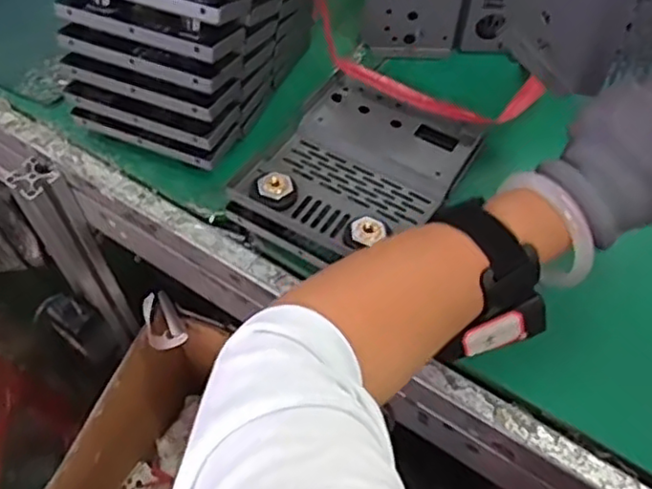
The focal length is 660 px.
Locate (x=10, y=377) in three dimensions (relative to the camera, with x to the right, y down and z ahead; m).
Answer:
(-0.429, 0.181, 0.899)

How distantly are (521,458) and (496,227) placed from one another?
0.238 meters

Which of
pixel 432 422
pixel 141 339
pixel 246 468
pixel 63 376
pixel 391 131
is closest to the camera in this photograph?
pixel 246 468

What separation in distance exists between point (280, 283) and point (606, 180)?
28.0cm

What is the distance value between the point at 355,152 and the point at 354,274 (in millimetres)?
240

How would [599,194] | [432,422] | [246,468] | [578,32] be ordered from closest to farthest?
1. [246,468]
2. [599,194]
3. [578,32]
4. [432,422]

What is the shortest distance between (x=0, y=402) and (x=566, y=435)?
703 millimetres

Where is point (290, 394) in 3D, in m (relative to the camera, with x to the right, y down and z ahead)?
(-0.014, 0.061, 0.267)

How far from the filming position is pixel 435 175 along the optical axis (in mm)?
575

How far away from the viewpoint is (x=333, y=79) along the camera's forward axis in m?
0.629

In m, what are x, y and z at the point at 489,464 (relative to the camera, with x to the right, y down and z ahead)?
(0.133, 0.180, 0.542)

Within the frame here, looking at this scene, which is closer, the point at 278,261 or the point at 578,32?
the point at 578,32

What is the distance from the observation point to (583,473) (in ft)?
1.533

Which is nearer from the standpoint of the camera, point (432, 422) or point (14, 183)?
point (432, 422)

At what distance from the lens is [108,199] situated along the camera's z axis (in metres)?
0.605

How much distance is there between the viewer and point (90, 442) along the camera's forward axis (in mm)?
783

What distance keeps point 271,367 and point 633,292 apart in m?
0.416

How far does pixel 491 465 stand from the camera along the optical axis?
0.540m

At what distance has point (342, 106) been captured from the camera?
0.616m

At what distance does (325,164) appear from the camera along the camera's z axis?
1.894ft

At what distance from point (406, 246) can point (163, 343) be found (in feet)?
1.790

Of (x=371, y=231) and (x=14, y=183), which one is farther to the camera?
(x=14, y=183)

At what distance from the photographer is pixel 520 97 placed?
573 mm
